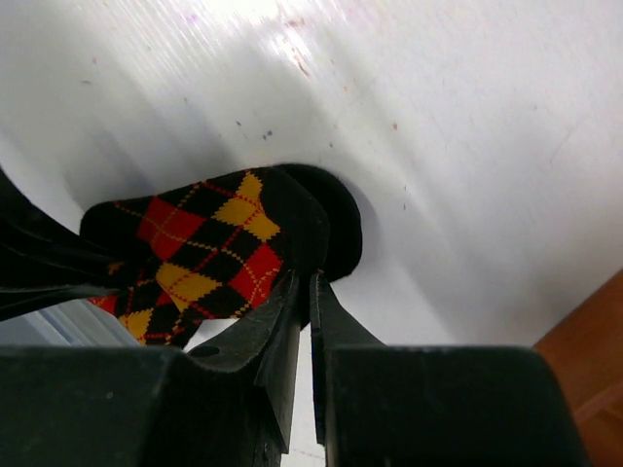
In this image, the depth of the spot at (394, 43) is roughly 15.8 cm.
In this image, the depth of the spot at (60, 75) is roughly 21.0 cm.
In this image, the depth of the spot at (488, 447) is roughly 2.9 cm.
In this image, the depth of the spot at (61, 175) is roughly 24.3 cm.
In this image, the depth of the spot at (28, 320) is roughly 32.2 cm.
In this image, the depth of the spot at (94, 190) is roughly 24.1 cm.
